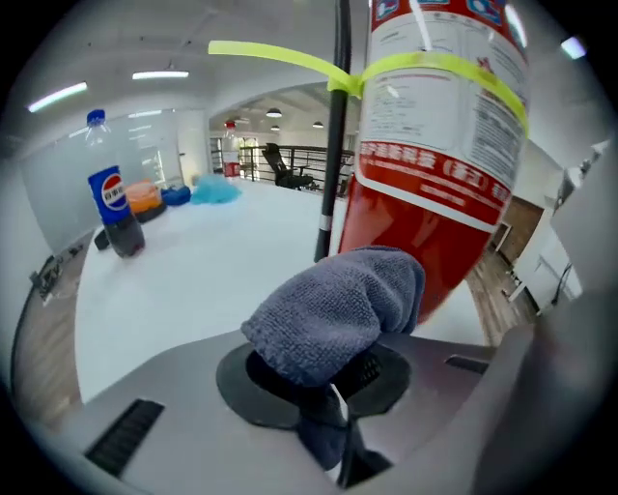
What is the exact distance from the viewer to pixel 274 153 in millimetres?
2214

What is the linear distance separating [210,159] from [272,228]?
5.37 metres

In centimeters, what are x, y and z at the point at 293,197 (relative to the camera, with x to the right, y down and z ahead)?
(-5.2, -14.7, 42.1)

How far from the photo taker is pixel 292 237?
0.24 meters

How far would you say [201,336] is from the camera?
0.323ft

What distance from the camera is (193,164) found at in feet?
10.81

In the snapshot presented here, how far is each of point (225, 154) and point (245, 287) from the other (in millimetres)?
518

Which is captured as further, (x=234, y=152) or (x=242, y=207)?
(x=234, y=152)

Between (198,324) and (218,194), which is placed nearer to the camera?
(198,324)

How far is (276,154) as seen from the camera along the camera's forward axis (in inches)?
88.08

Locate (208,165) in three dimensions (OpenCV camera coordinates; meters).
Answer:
(-3.234, -2.570, 3.710)

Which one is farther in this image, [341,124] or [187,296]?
[187,296]

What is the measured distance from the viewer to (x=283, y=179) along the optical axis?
2.14 meters

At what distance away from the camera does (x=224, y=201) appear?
35.7 cm

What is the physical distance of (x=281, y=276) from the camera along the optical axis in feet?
0.55

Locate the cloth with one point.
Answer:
[338, 305]

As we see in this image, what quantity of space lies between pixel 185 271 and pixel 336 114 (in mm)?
237

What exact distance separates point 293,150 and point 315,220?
2.97 meters
